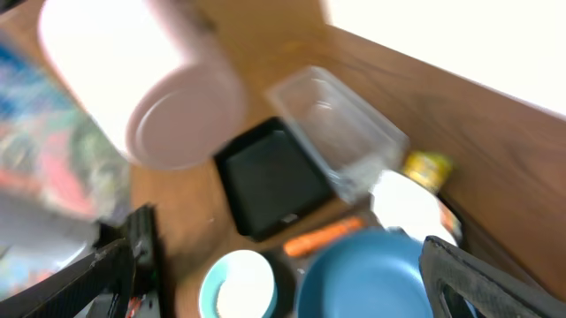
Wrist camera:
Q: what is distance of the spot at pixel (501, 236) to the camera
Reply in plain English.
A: The depth of the spot at pixel (501, 236) is 388 millimetres.
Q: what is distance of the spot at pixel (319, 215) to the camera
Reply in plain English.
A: The depth of the spot at pixel (319, 215) is 508 millimetres.
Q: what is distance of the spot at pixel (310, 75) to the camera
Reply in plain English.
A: The depth of the spot at pixel (310, 75) is 660 millimetres.
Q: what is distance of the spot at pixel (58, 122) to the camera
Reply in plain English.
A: The depth of the spot at pixel (58, 122) is 866 millimetres.
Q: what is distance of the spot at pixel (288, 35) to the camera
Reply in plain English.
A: The depth of the spot at pixel (288, 35) is 985 millimetres.
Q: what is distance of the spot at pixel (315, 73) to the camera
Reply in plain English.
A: The depth of the spot at pixel (315, 73) is 663 millimetres.
